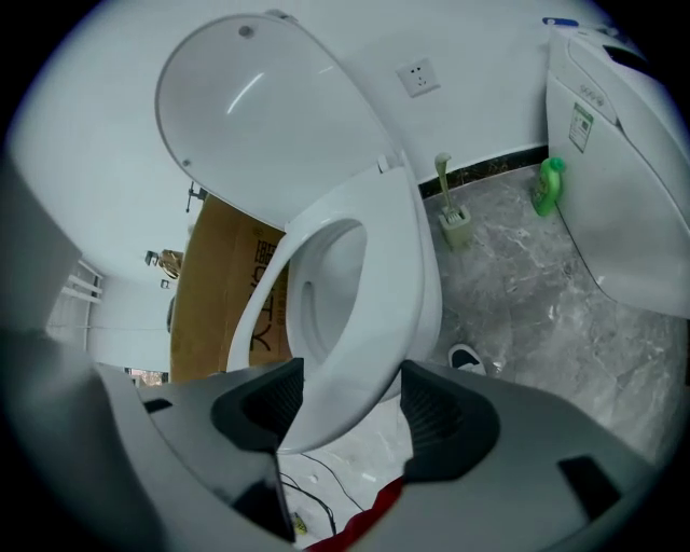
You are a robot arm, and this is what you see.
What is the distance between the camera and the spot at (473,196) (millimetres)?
It's roughly 509 mm from the lens.
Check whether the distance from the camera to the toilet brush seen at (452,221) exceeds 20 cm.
yes
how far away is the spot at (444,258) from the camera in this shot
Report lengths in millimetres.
About 545 mm from the camera.
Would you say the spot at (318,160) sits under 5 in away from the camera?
no
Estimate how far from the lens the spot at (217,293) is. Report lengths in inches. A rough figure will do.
The depth is 14 in.
